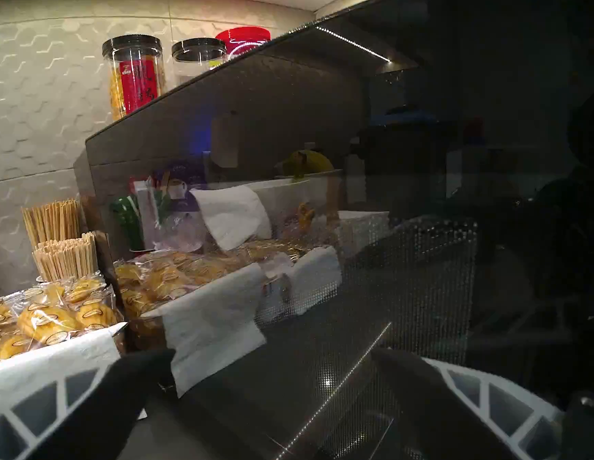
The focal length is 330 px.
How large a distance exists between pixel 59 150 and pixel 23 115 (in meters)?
0.094

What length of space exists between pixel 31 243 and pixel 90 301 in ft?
0.970

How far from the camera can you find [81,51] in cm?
59.4

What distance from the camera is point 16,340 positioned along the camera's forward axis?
0.304 m

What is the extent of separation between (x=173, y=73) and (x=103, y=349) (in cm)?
50.4

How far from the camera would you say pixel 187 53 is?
1.835ft

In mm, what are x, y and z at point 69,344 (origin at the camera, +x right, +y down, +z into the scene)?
(-224, 109, 289)

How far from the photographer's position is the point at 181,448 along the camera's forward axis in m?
0.287

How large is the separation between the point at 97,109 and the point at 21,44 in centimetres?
19.3

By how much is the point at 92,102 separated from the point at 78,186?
171mm

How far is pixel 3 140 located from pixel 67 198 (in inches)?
6.36

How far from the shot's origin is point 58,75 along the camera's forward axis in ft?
1.882

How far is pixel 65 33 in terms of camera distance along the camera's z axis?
0.569 meters

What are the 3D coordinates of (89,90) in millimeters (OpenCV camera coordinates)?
(-407, -284, 612)

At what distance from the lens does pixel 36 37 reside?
21.12 inches

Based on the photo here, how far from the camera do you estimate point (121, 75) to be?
1.601ft

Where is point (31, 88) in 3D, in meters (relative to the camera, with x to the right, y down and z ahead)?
(-0.492, -0.278, 0.546)

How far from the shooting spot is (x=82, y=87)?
23.77 inches
